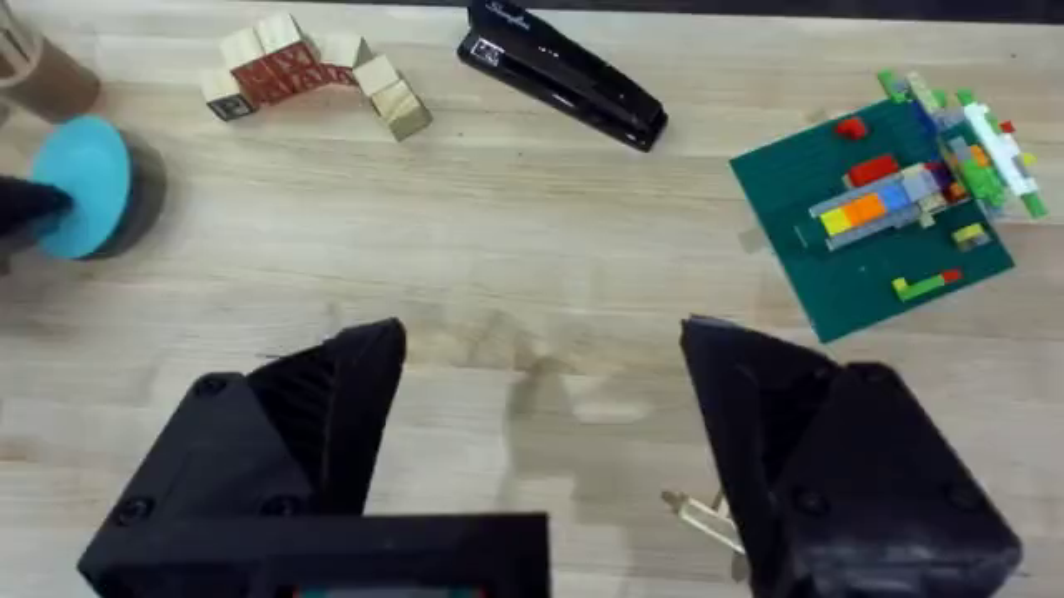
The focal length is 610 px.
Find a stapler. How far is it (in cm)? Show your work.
Location: (566, 75)
Endpoints: (547, 103), (576, 43)
Apparent size = sqrt((576 - 547)^2 + (103 - 43)^2) = 67 px
Real size ≈ 5.6 cm
Depth = focal length * real size / apparent size = 610 * 5.6 / 67 = 51.0 cm
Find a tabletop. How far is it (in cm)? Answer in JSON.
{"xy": [497, 249], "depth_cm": 47.9}
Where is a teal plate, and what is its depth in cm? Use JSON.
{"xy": [83, 188], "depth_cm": 48.7}
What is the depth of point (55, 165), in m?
0.497
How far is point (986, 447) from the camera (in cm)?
42.9
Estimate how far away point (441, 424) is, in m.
0.450
